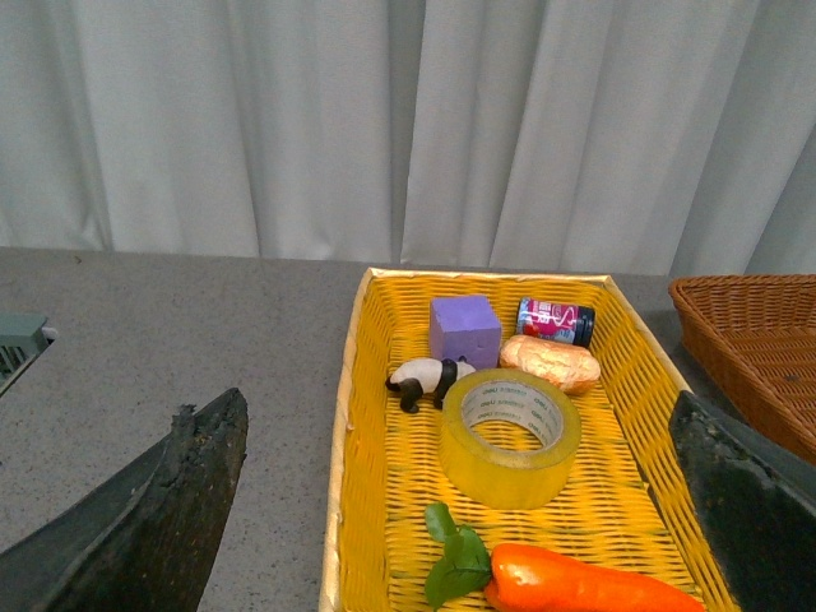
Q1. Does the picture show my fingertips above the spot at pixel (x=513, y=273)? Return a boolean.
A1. false

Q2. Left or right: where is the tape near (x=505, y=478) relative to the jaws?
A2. right

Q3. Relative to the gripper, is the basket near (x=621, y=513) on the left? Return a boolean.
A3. false

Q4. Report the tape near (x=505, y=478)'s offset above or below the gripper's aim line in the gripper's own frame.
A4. 22.3 cm down

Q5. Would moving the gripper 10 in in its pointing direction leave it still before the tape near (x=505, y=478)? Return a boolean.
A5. false

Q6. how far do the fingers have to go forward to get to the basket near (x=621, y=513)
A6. 18.4 cm

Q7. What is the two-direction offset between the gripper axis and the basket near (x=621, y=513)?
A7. 15.7 cm to the right, 26.4 cm down

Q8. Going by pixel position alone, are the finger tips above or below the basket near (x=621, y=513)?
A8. above

